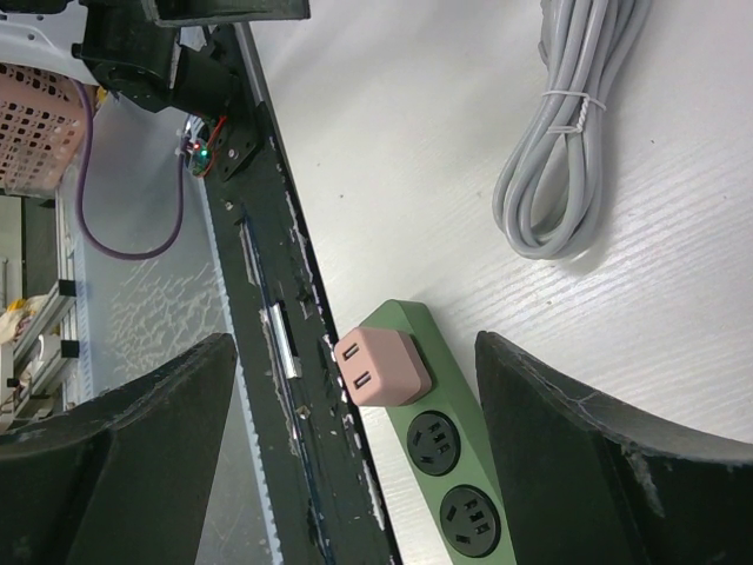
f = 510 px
Select left or right: where is the gripper relative to the green power strip in the picture?
a) left
b) right
a) left
So, is the black round socket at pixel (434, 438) currently left of my fingers?
a) No
b) Yes
a) No
To drag the green power strip across to the black round socket, does it go up or down in the image?
a) up
b) down
b) down
